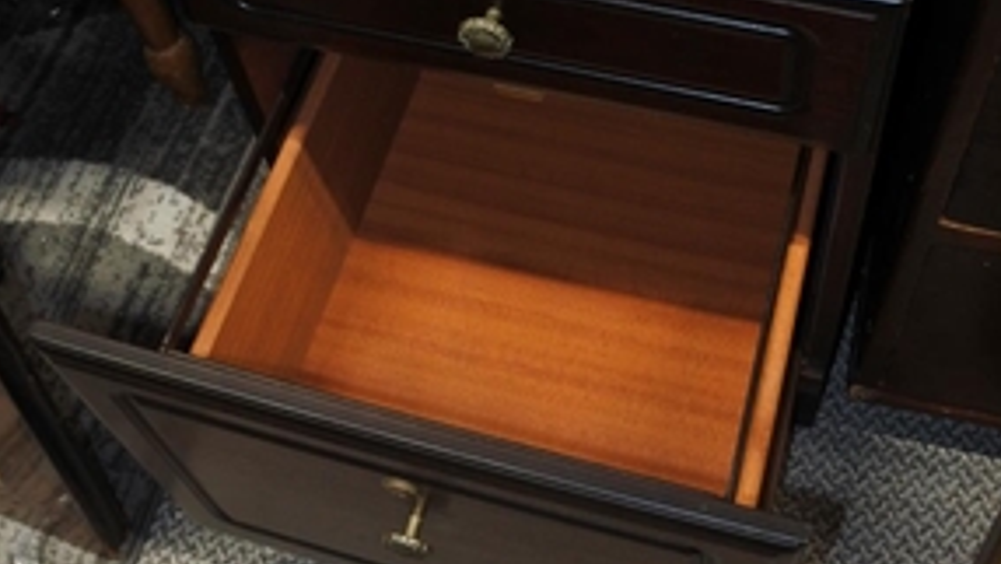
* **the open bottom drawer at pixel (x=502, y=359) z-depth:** 128 centimetres
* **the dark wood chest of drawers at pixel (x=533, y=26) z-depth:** 110 centimetres
